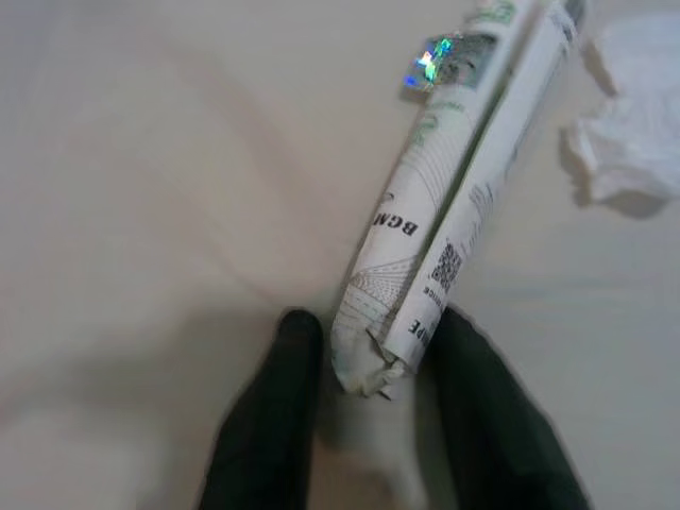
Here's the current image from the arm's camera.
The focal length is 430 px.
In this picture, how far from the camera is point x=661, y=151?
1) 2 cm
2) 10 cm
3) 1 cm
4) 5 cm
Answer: 2
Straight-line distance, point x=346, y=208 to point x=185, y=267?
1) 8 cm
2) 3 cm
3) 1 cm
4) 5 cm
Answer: 4
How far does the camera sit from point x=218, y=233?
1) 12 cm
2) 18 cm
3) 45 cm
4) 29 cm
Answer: 1
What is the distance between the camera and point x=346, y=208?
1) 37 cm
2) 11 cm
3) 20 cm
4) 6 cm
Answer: 2
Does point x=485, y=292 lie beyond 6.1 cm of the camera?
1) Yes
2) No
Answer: 1
